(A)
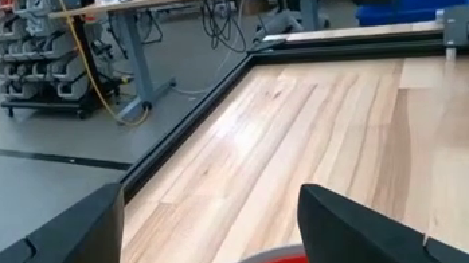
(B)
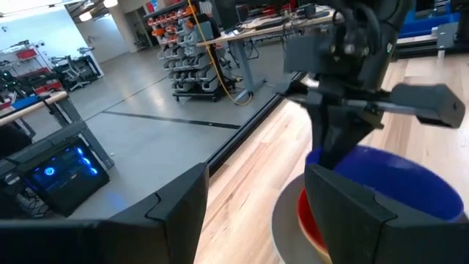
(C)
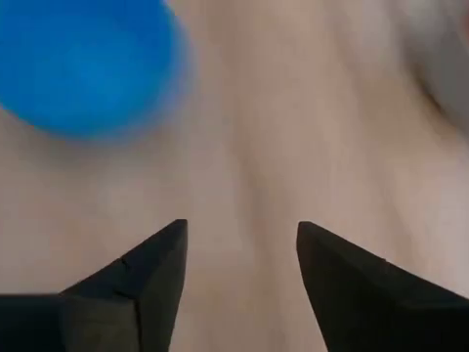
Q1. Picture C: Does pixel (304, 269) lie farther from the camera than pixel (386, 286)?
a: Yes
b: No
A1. a: Yes

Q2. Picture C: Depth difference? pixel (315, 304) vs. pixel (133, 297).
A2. 0.04 m

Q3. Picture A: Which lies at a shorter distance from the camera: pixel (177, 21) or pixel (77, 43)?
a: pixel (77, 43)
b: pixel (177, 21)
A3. a: pixel (77, 43)

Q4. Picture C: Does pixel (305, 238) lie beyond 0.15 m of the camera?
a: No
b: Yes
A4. a: No

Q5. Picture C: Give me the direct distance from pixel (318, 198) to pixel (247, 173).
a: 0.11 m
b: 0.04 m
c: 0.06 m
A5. c: 0.06 m

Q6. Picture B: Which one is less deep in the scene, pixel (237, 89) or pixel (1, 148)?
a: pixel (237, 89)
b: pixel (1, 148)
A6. b: pixel (1, 148)

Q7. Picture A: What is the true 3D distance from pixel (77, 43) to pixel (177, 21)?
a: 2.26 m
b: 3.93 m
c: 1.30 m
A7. a: 2.26 m

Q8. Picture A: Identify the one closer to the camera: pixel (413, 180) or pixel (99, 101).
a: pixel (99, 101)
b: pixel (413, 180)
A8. b: pixel (413, 180)

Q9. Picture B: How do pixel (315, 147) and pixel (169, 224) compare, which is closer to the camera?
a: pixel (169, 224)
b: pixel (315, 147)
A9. a: pixel (169, 224)

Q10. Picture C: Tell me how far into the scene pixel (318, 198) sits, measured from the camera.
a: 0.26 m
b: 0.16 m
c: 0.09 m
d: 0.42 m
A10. a: 0.26 m

